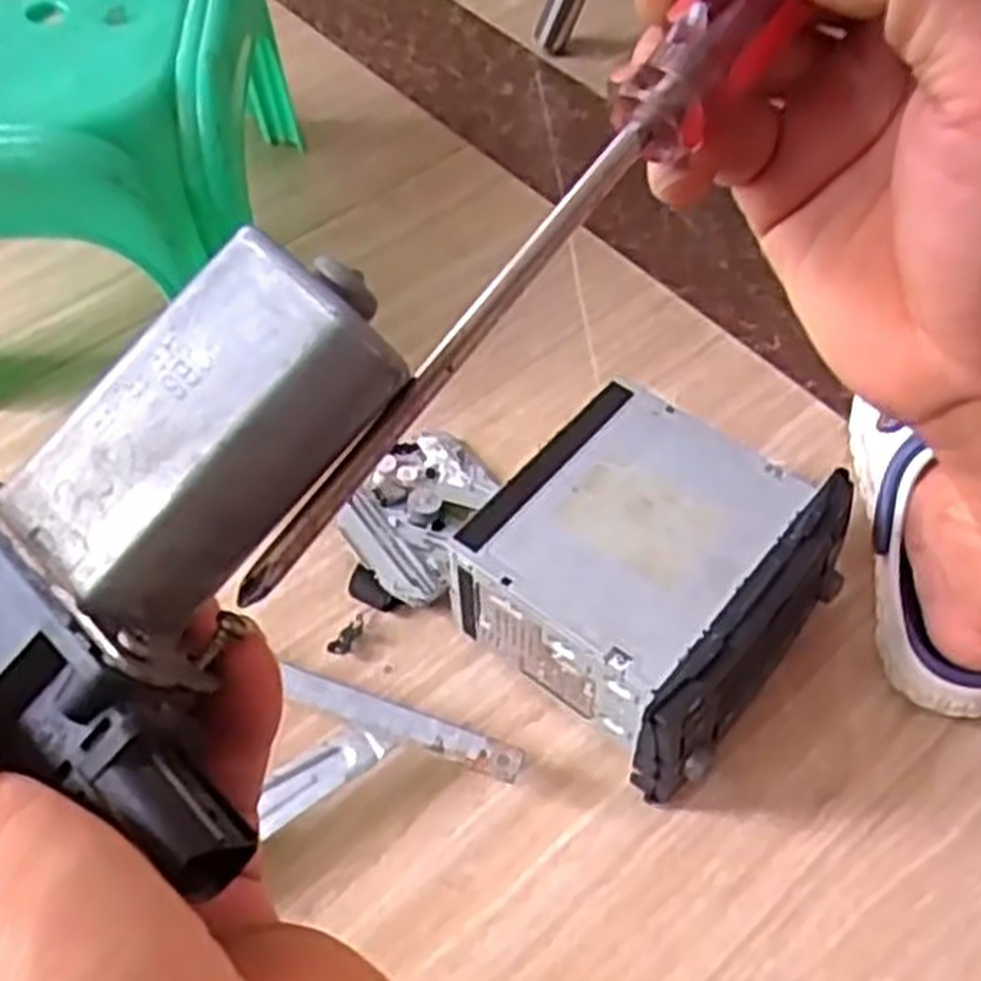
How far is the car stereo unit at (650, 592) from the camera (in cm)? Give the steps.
Edges: (846, 470), (604, 733)
Real size ≈ 22.4 cm
Size in pixels = √((846 − 604)² + (733 − 470)²) = 357 px
Focal length ≈ 1060 px
Distance = focal length × real size / size in pixels = 1060 × 22.4 / 357 = 66.5 cm
